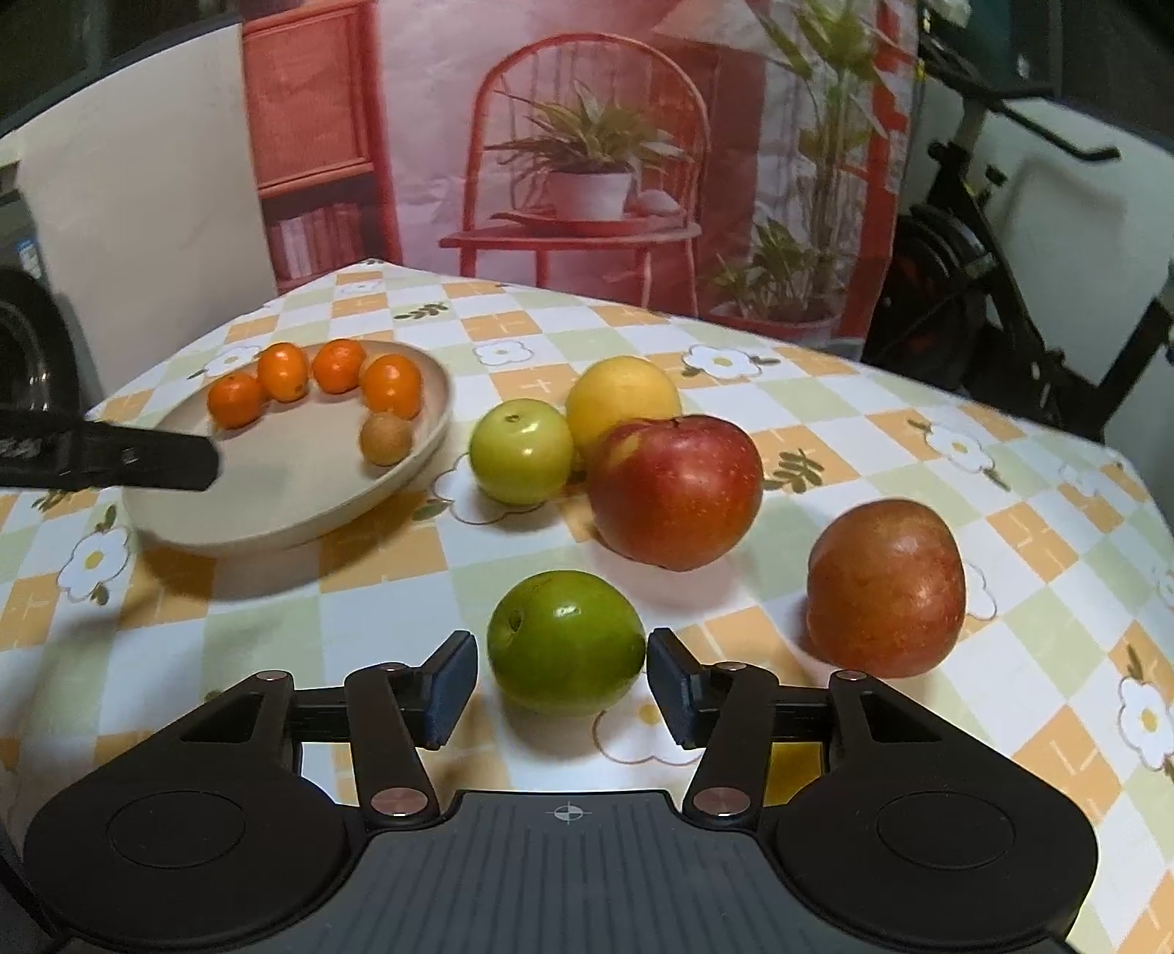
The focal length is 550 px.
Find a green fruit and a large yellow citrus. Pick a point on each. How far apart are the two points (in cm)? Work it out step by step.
Green fruit: at (564, 634), depth ≈ 12.7 cm
Large yellow citrus: at (621, 389), depth ≈ 23.4 cm
Offset in the image plane ≈ 8.6 cm
Depth offset = 23.4 - 12.7 = 10.7 cm
Straight-line distance = √(offset in the image plane² + depth offset²) = √(8.6² + 10.7²) = 13.7 cm
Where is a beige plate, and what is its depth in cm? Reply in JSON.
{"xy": [295, 475], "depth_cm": 26.3}
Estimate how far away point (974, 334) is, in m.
0.89
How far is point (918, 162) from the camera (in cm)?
86.4
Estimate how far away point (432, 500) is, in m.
0.25
